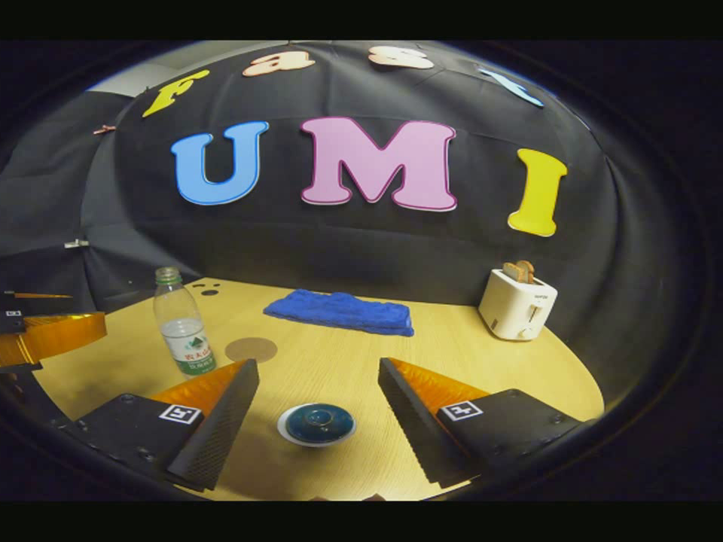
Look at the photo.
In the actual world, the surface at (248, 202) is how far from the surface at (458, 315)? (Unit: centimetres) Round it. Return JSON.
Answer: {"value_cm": 71}
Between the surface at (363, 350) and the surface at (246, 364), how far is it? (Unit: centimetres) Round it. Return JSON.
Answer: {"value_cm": 35}
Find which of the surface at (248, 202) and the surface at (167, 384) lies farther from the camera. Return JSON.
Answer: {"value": "surface at (248, 202)"}
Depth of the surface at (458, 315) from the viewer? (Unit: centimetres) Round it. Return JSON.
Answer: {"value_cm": 62}
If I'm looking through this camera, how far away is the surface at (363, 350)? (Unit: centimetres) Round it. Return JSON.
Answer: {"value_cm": 45}
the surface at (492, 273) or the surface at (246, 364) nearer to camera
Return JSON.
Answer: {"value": "surface at (246, 364)"}
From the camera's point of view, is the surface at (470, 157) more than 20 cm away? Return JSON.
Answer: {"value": true}
